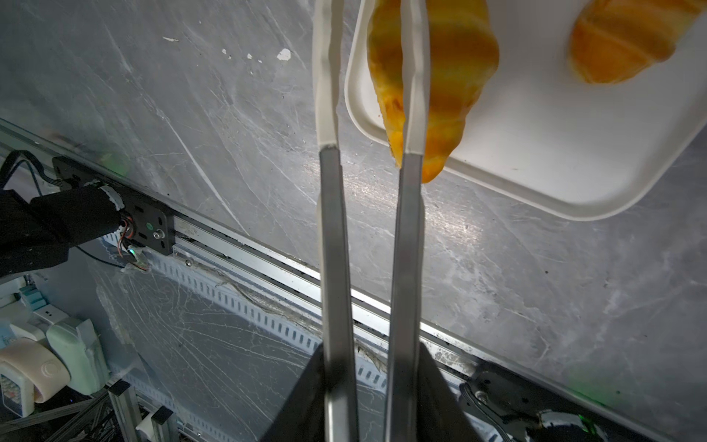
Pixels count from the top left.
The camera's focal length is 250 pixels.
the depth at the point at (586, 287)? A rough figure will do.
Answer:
21cm.
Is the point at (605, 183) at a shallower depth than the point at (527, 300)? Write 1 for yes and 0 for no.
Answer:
1
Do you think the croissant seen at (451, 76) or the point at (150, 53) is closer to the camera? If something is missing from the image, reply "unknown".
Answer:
The croissant seen at (451, 76).
